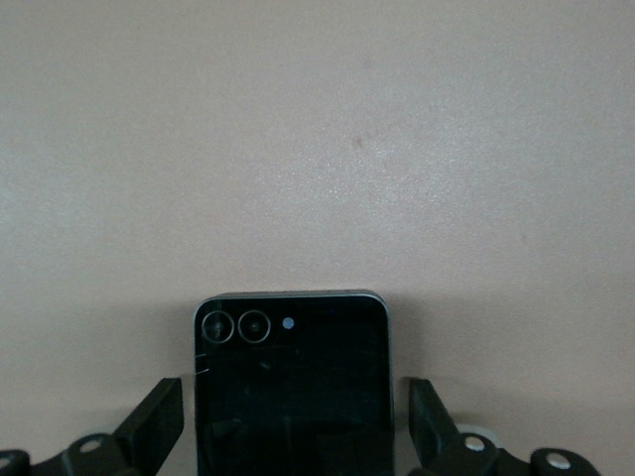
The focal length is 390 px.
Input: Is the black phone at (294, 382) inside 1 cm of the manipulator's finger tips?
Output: no
